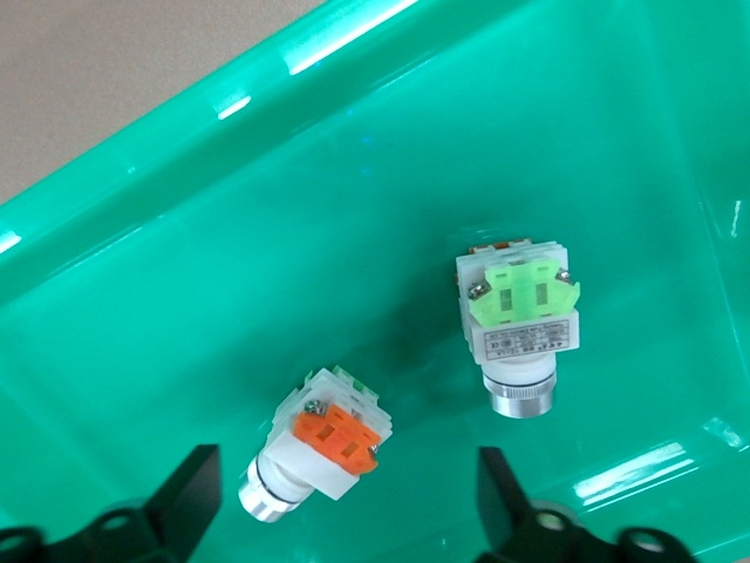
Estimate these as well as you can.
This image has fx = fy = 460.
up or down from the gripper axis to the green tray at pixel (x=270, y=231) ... up
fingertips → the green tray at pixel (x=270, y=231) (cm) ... 9
